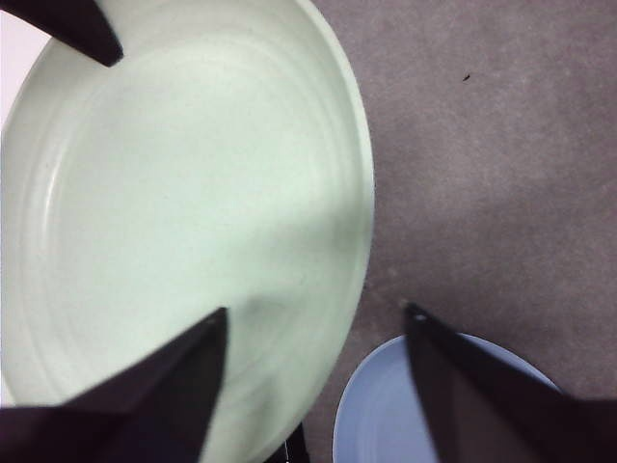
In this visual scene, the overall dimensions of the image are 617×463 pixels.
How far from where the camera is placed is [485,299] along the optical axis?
0.30 m

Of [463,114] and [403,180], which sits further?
[403,180]

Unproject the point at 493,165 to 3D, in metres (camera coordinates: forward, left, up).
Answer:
(0.304, -0.123, 0.046)

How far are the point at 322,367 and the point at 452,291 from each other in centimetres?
22.1

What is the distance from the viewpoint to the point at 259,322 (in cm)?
14.4

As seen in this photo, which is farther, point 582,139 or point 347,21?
point 347,21

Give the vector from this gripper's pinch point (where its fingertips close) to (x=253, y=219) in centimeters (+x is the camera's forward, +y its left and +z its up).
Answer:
(1.9, 2.2, 3.1)

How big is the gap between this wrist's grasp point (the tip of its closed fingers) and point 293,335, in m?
0.008

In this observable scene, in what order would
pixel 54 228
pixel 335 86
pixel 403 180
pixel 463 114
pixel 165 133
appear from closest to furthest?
pixel 335 86
pixel 165 133
pixel 54 228
pixel 463 114
pixel 403 180

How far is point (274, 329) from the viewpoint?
140mm

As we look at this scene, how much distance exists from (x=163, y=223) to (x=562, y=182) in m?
0.24

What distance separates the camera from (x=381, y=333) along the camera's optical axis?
1.171 ft

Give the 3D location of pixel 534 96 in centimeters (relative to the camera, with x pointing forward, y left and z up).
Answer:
(29.0, -14.4, 8.9)

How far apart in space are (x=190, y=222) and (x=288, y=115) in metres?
0.06

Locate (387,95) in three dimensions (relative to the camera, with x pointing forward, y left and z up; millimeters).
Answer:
(371, -60, 116)

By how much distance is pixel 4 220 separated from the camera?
190 mm

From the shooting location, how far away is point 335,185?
13.1 cm

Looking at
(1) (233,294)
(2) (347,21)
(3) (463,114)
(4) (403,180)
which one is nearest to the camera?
(1) (233,294)

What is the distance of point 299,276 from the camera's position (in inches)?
5.44

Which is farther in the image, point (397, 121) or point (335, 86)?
point (397, 121)

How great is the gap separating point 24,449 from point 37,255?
0.545 feet

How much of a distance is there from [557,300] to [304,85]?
221 mm

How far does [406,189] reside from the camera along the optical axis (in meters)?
0.35

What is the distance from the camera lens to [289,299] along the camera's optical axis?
139 mm

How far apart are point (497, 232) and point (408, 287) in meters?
0.08

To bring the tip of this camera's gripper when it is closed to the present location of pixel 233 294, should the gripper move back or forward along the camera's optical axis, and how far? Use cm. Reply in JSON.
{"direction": "forward", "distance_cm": 1.9}

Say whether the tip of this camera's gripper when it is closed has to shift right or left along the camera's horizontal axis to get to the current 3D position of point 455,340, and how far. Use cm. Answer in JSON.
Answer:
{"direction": "right", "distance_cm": 3.4}
